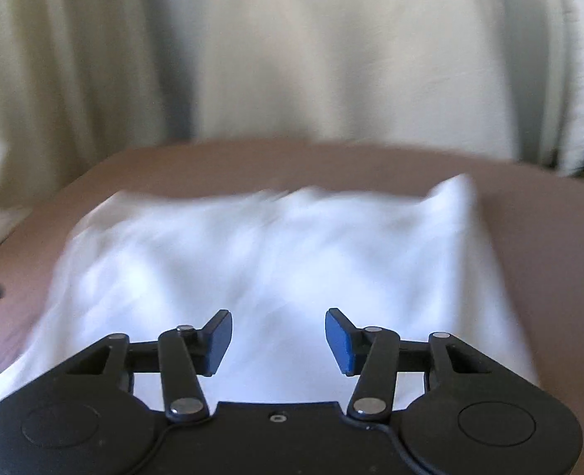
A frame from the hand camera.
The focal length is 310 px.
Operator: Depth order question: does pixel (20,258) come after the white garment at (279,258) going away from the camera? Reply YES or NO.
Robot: YES
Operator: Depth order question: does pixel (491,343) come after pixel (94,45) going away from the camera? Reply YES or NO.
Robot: NO
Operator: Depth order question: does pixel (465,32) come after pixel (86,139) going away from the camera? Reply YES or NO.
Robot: NO
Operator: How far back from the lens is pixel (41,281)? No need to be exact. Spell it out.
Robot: Thirty-one centimetres
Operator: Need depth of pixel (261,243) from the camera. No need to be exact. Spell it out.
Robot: Twenty-seven centimetres
